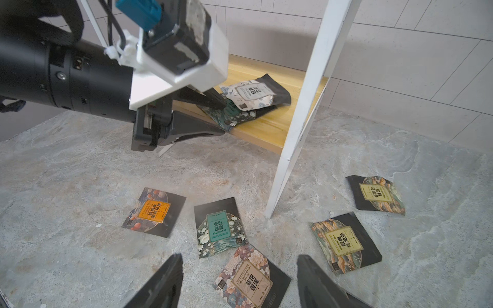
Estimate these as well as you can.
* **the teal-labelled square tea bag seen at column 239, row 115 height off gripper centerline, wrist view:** 3.8 cm up
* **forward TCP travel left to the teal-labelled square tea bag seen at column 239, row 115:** 17.2 cm
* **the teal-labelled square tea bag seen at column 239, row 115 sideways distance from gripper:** 0.2 cm to the left
